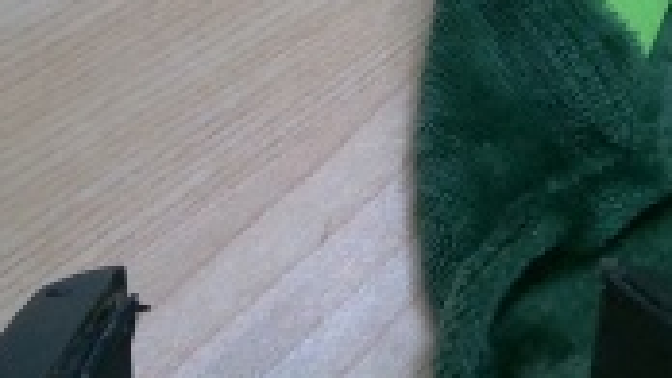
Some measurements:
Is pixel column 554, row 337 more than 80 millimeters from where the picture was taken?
yes
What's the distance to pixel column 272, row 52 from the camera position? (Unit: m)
~0.169 meters
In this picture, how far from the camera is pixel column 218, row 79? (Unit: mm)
~164 millimeters
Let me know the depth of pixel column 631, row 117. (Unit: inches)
~6.0 inches
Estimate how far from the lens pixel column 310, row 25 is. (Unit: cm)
~17.3 centimeters
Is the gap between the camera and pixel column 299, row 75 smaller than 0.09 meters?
no
